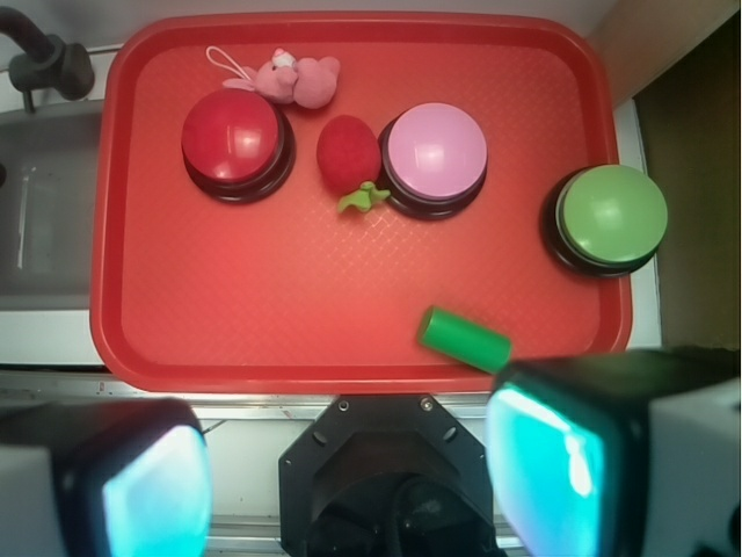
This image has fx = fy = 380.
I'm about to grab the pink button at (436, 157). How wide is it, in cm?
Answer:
7.5 centimeters wide.
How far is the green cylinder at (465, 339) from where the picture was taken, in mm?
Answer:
Looks like 270 millimeters.
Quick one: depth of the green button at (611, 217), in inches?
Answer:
About 10.2 inches from the camera.
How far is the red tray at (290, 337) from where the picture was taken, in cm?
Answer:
Looks like 29.6 centimeters.
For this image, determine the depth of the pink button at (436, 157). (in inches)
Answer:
Approximately 10.8 inches.
